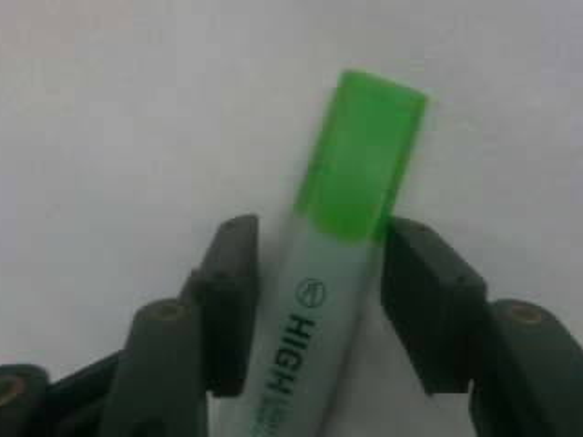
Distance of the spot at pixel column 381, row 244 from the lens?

9.3 cm

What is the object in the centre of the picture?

It is a highlighter with a green end and a pale body.

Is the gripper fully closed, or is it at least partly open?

At least partly open

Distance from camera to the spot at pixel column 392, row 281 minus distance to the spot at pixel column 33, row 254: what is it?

-2.5 cm

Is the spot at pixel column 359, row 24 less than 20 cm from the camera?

Yep

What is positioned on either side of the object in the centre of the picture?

A dark finger of the gripper is next to the object on each side.

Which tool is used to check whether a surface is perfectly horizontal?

A spirit level

